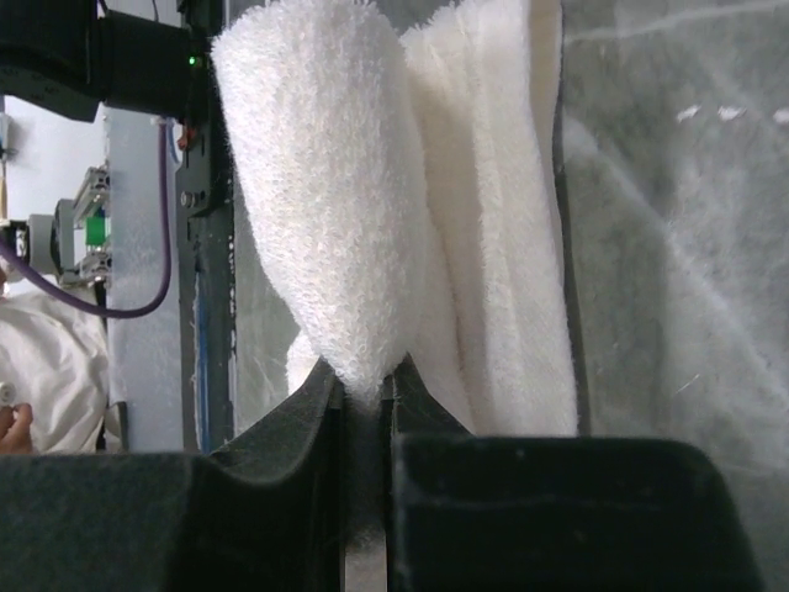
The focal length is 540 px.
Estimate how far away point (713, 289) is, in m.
0.12
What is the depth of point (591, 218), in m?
0.14
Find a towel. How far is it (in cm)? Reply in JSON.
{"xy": [388, 128], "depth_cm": 12.0}
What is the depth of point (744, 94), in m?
0.11
